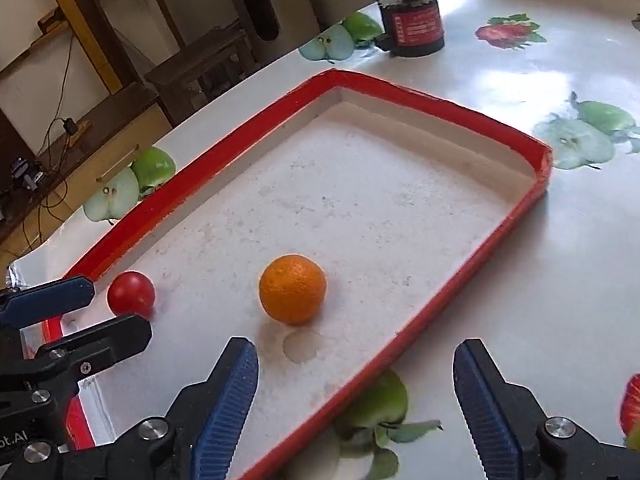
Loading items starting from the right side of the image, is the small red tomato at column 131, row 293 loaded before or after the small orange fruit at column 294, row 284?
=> after
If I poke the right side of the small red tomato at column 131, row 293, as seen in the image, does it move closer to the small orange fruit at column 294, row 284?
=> no
